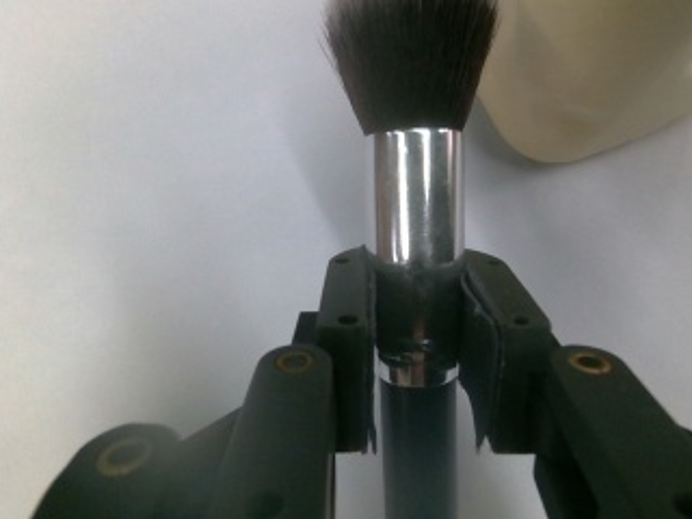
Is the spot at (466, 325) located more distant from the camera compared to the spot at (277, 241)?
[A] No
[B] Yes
[A] No

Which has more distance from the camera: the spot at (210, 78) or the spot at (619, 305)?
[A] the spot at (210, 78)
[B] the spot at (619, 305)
[A] the spot at (210, 78)

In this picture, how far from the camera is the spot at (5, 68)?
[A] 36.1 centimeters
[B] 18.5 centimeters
[B] 18.5 centimeters

